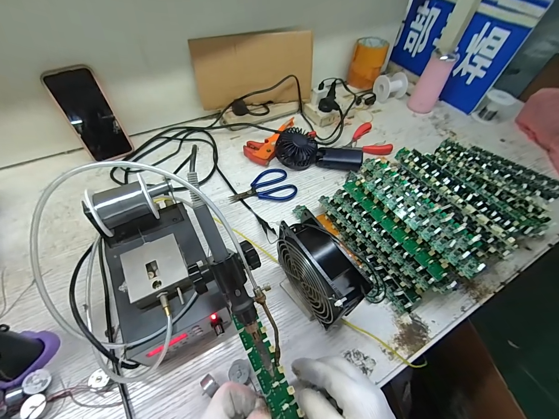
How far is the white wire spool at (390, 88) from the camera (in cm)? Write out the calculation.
Edge pixels: (372, 87), (407, 87)
Actual span: about 9.7 cm
Span in pixels = 407 - 372 = 35 px
Focal length: about 250 px
Depth = focal length * actual span / span in pixels = 250 * 9.7 / 35 = 69.3 cm
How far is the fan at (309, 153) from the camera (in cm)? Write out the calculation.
Edge pixels: (276, 142), (359, 169)
Actual span: about 18.6 cm
Span in pixels = sqrt((359 - 276)^2 + (169 - 142)^2) = 87 px
Depth = focal length * actual span / span in pixels = 250 * 18.6 / 87 = 53.4 cm
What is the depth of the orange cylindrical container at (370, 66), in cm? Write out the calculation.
Edge pixels: (375, 37), (359, 89)
Actual span: about 15.0 cm
Span in pixels = sqrt((375 - 359)^2 + (89 - 37)^2) = 54 px
Depth = focal length * actual span / span in pixels = 250 * 15.0 / 54 = 69.4 cm
